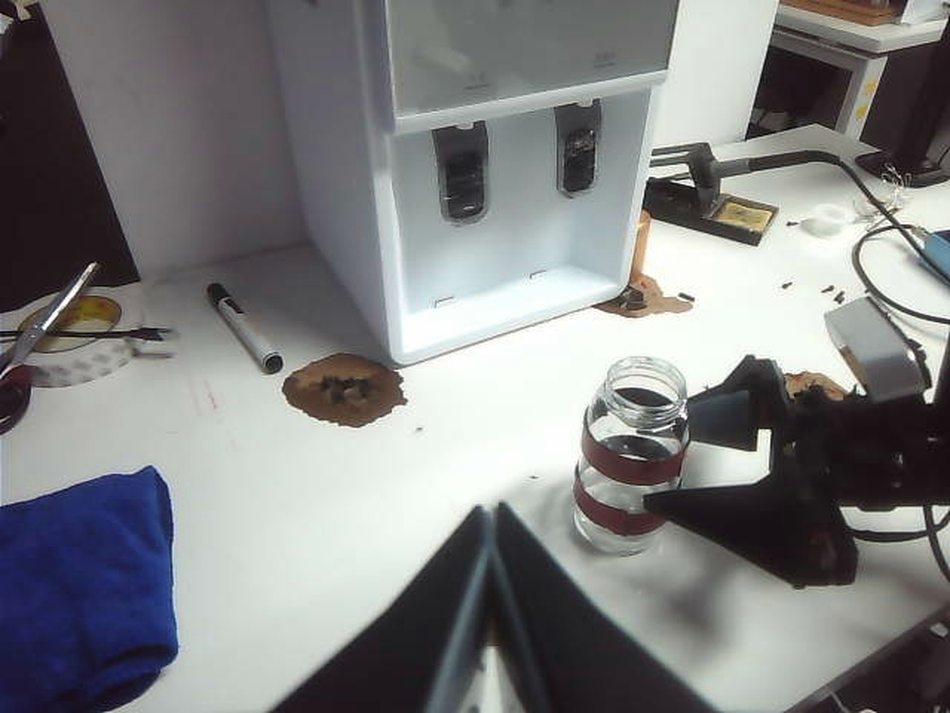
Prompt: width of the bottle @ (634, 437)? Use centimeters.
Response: My estimate is 5.7 cm.

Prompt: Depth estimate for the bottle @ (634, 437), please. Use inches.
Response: 15.1 in, roughly.

